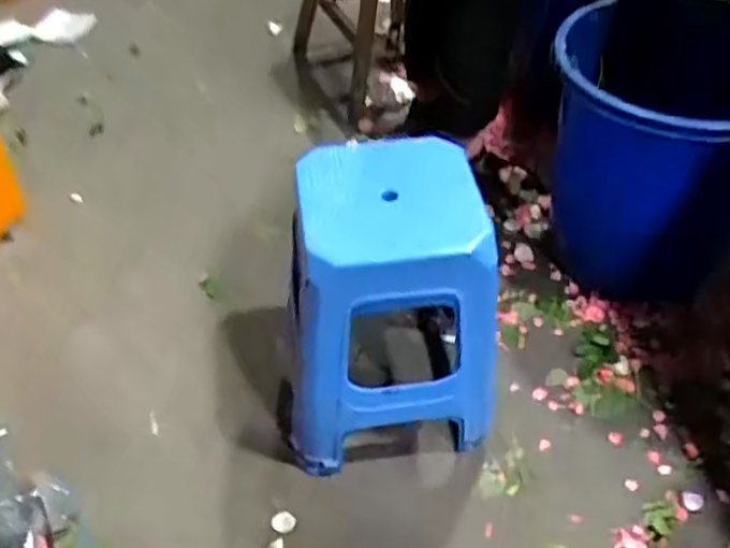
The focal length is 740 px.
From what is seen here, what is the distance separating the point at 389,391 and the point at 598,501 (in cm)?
47.3

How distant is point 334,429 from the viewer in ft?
4.477

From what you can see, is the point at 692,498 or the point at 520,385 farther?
the point at 520,385

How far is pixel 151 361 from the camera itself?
159.4 centimetres

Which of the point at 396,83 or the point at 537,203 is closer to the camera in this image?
the point at 537,203

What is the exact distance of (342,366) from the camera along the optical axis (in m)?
1.259

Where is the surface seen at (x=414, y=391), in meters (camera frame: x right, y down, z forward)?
(0.088, 0.207, 1.304)

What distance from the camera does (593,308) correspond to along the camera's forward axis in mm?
1814

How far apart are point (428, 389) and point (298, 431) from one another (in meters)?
0.272

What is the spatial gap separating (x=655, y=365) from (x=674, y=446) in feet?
0.724

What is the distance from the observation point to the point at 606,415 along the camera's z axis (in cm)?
154.7

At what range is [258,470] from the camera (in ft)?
4.551

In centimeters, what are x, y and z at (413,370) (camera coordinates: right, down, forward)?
(12.4, 24.4, 188.3)

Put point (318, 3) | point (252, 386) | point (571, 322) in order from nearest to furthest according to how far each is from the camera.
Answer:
point (252, 386)
point (571, 322)
point (318, 3)

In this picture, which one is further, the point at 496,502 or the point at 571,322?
the point at 571,322

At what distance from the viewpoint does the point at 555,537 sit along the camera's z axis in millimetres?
1345

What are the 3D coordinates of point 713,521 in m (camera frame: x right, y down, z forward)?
(0.645, 0.458, 1.371)

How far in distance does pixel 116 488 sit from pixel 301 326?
0.416 meters

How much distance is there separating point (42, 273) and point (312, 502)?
0.858 metres

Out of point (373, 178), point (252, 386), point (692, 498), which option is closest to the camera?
point (373, 178)

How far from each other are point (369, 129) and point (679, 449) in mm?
1366

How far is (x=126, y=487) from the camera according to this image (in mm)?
1251

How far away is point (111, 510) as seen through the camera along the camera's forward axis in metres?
1.215
